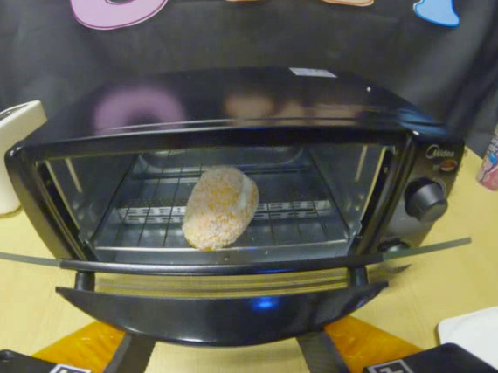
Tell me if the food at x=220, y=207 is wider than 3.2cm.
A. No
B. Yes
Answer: B. Yes
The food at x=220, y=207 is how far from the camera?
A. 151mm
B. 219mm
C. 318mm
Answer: B. 219mm
